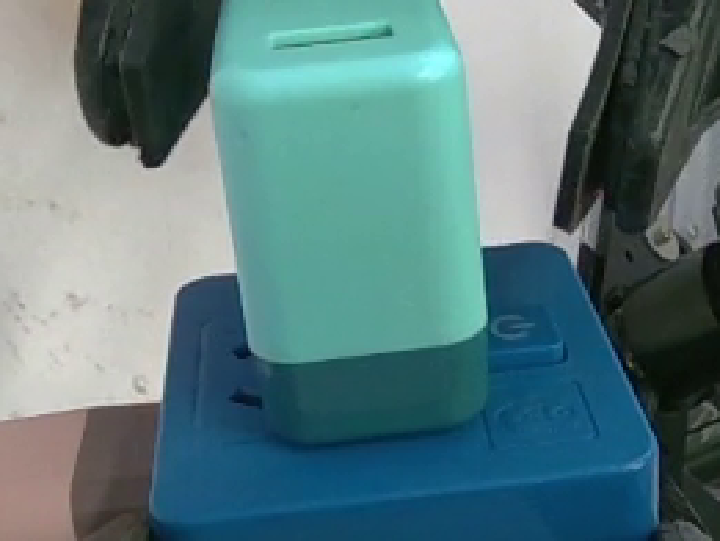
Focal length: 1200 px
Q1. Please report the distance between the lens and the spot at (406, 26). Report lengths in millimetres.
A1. Maybe 122 millimetres.

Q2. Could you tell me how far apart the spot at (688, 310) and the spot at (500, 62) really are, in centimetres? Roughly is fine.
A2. Just about 18 centimetres.

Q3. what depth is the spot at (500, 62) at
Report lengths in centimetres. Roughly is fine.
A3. About 64 centimetres from the camera.

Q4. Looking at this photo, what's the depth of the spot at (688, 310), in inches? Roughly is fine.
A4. Close to 21 inches.

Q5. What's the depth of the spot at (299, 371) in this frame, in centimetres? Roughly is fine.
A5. That's 13 centimetres.

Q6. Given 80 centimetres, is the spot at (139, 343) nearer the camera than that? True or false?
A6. true

